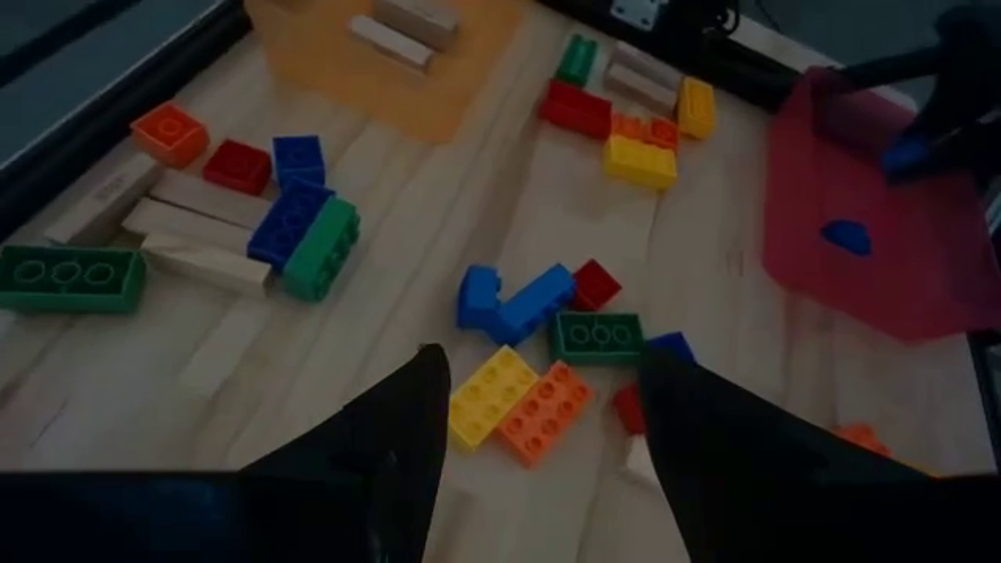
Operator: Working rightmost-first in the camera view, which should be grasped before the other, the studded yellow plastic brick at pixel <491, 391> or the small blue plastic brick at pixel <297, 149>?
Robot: the studded yellow plastic brick
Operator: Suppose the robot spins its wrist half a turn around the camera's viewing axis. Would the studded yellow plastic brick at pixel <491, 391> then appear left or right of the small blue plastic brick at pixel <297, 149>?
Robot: left
